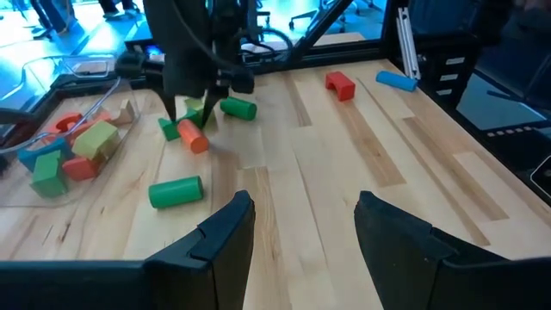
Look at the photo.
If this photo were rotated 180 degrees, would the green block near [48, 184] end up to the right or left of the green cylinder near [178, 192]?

right

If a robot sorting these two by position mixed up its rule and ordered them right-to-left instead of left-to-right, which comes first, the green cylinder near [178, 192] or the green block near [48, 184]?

the green cylinder

